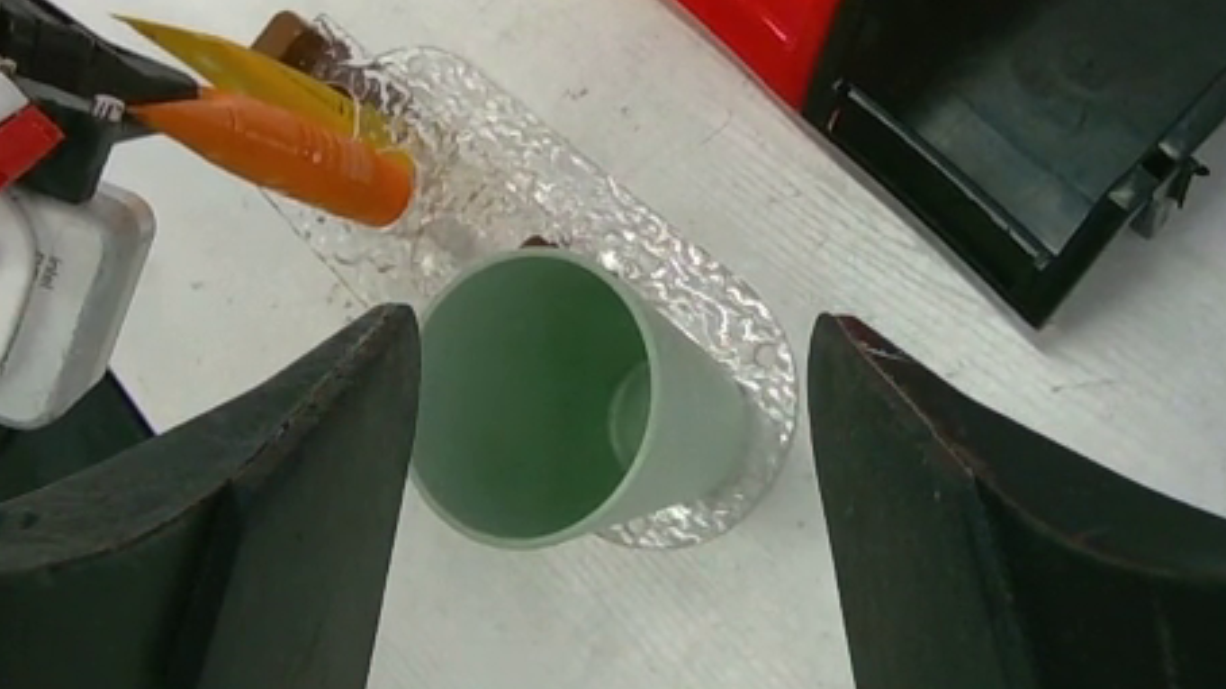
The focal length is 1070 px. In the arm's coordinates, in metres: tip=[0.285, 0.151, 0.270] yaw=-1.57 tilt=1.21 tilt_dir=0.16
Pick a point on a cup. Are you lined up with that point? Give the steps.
Cup: pixel (576, 417)
Spot straight below the gripper: (900, 469)
Error right in the image ~ -0.116 m
Error up in the image ~ 0.020 m
Image right, in the arm's axes = (cos(yaw), sin(yaw)) = (cos(-1.57), sin(-1.57)) = (0.001, -1.000)
Image up, in the arm's axes = (-sin(yaw), cos(yaw)) = (1.000, 0.001)
Move = error right * image right + error up * image up = -0.116 * (0.001, -1.000) + 0.020 * (1.000, 0.001) = (0.020, 0.116) m
New position = tip + move = (0.285, 0.151) + (0.020, 0.116) = (0.305, 0.267) m
Distance to move = sqrt(0.020**2 + 0.116**2) = 0.118 m
Lined up (within 0.02 m)? 0.118 >= 0.02, so no
